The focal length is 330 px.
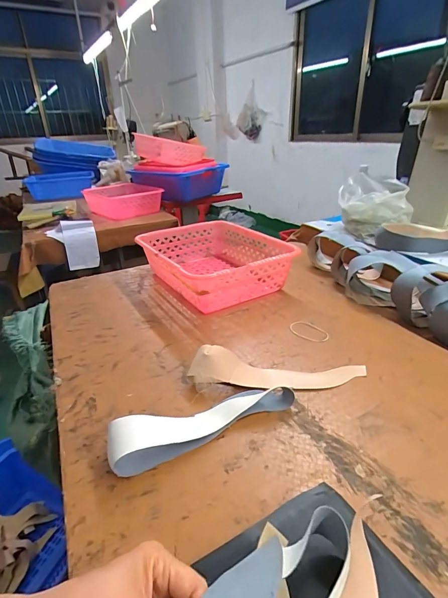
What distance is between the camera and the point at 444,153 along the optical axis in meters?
0.981

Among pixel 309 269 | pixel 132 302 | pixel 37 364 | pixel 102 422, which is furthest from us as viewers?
pixel 309 269

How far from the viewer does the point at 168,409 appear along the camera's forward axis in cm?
53.6

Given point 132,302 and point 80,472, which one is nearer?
point 80,472

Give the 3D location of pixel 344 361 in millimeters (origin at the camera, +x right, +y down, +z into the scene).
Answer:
(226, 116, 624)

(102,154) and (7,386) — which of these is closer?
(7,386)

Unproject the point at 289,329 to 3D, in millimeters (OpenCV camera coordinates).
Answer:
(143, 67, 728)

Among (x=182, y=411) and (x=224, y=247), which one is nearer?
(x=182, y=411)

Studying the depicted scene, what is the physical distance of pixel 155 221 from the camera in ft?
5.107

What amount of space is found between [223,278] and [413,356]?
15.80 inches

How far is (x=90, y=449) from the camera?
47.1 centimetres

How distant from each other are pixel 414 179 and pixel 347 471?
3.311 feet

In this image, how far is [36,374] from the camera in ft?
2.322

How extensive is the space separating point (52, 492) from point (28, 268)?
0.855 m

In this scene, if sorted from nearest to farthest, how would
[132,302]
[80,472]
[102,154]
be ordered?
1. [80,472]
2. [132,302]
3. [102,154]

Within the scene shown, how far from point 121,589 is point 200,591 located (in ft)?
0.180

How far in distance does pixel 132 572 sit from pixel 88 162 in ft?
7.763

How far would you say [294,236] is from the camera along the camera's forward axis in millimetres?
1271

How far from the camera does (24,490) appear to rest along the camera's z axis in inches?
43.55

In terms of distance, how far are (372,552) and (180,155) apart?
68.27 inches

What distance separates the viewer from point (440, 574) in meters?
0.329

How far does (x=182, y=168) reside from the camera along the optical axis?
1678mm

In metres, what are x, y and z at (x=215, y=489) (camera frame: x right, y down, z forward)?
(-0.011, 0.237, 0.414)
